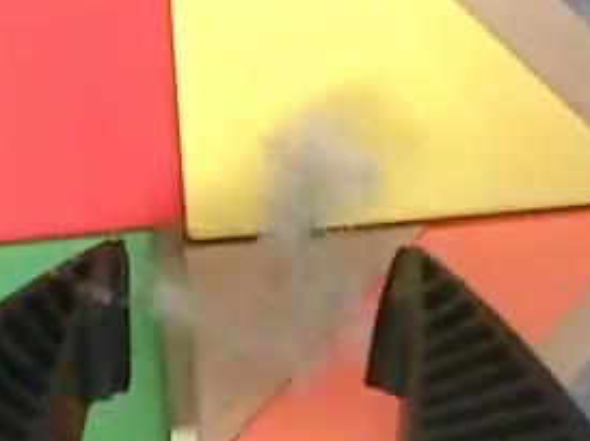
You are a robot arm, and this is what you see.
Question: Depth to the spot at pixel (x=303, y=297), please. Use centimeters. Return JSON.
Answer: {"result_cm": 14.4}

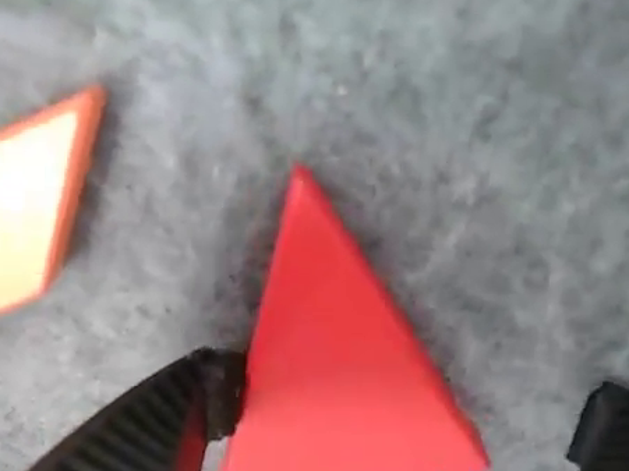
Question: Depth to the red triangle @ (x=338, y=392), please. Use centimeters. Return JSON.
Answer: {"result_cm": 11.4}

